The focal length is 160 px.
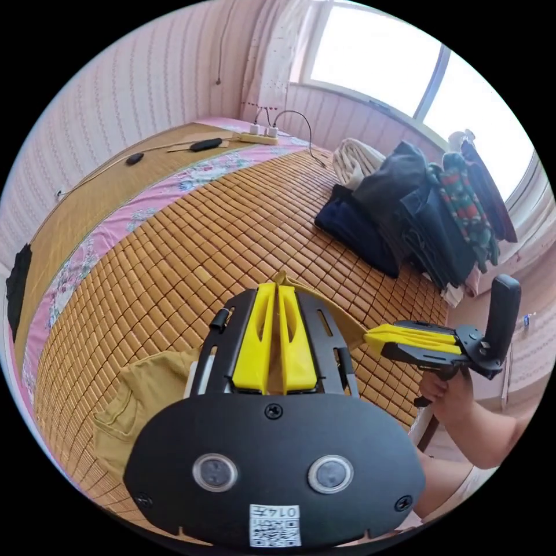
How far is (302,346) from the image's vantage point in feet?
0.245

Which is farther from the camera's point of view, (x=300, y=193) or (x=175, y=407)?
(x=300, y=193)

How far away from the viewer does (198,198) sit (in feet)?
1.202

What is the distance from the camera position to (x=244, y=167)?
18.73 inches

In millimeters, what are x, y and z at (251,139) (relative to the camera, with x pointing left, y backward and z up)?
(139, -587, 689)

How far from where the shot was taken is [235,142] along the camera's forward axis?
0.593 meters

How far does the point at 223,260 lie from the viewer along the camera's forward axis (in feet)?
0.970

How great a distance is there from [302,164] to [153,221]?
0.565 m

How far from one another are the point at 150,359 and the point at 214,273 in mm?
185

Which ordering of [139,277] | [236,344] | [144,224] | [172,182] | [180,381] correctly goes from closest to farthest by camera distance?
[236,344], [180,381], [139,277], [144,224], [172,182]

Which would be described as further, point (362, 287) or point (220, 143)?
point (220, 143)

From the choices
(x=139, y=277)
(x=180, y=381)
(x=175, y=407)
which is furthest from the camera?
(x=139, y=277)

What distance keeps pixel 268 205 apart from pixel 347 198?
0.205 metres

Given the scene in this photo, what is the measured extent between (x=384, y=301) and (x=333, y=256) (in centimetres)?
15.2

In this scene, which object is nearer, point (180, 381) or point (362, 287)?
point (180, 381)

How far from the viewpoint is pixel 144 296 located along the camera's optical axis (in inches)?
9.20

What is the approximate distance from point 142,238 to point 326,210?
17.24 inches

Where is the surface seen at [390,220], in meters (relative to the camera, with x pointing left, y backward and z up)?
(-0.263, -0.323, 0.152)

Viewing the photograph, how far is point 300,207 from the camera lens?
40.5 cm

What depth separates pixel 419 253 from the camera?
306mm

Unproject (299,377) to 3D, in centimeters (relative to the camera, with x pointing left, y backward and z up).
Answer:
(-0.8, -6.2, -3.9)

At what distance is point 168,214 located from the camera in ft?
1.076

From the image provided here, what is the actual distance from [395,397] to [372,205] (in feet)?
1.389
